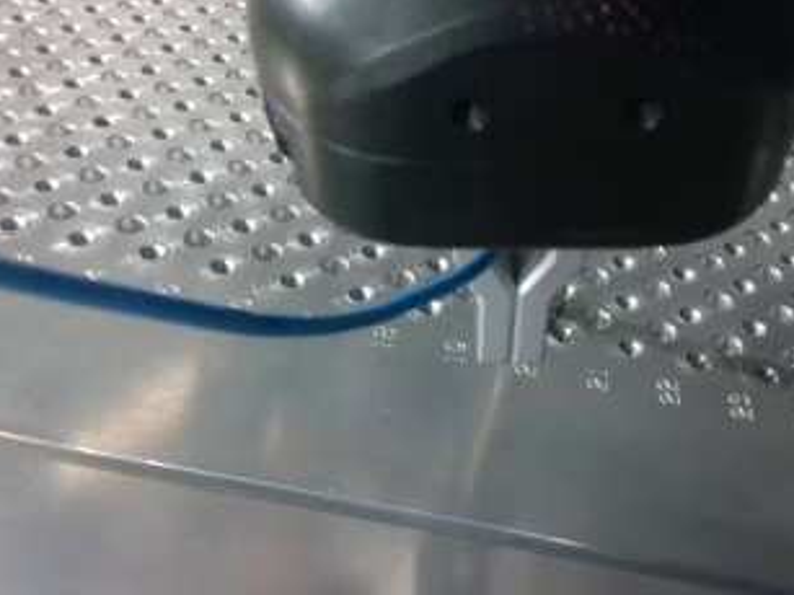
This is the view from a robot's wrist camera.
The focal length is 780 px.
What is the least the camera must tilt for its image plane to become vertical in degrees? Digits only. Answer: 42
